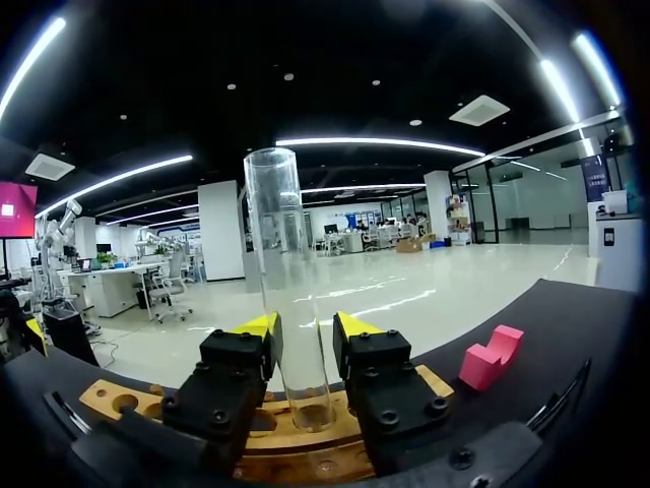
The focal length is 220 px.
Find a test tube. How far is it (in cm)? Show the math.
Position in the image: (282, 253)
Endpoints: (263, 295), (314, 286)
Size in the image = √((314 − 263)² + (295 − 286)²) = 52 px
True size ≈ 2.4 cm
Depth = focal length × true size / size in the image = 220 × 2.4 / 52 = 10.2 cm
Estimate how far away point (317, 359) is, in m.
0.09
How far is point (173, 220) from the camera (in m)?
5.22
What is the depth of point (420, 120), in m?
3.29
